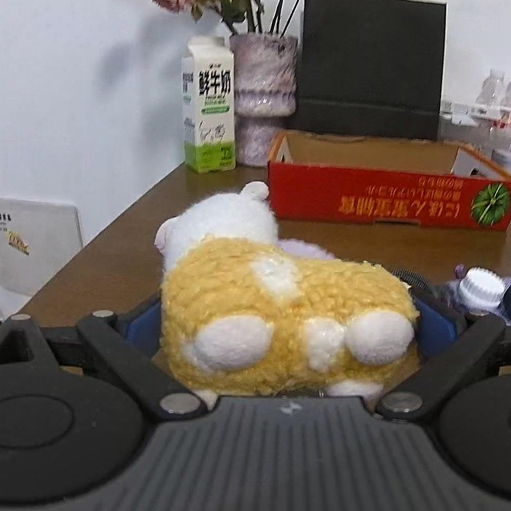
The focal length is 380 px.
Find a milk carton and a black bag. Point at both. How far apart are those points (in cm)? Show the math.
Milk carton: at (209, 105), depth ~ 60.0 cm
Black bag: at (373, 64), depth ~ 61.0 cm
Offset in the image plane ~ 28.5 cm
Depth offset = 61.0 - 60.0 = 1.0 cm
Total distance = sqrt(offset in the image plane**2 + depth offset**2) = sqrt(28.5**2 + 1.0**2) = 28.5 cm
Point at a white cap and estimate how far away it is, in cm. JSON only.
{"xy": [482, 288], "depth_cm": 27.1}
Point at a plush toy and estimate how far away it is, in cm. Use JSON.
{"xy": [284, 308], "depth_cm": 10.0}
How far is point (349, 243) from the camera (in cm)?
40.3
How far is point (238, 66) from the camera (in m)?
0.615
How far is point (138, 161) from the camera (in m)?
0.808
